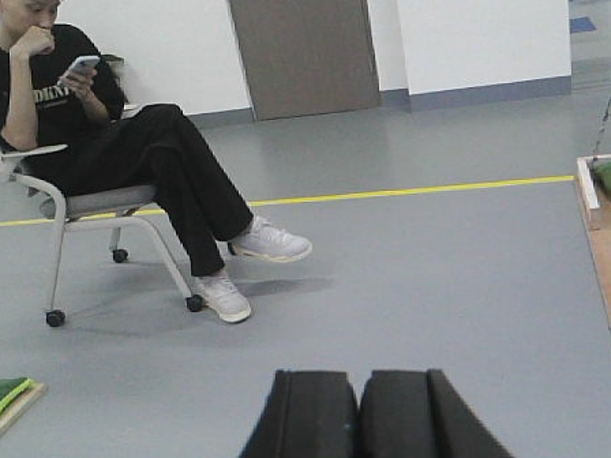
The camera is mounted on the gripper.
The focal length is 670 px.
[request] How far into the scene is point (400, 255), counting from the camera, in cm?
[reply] 231.1
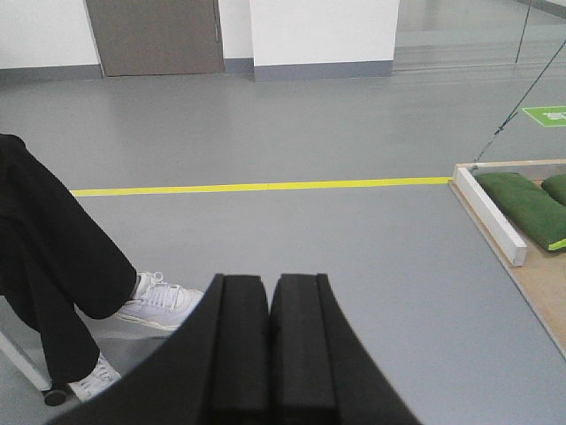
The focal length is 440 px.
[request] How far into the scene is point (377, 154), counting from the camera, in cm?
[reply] 205.8
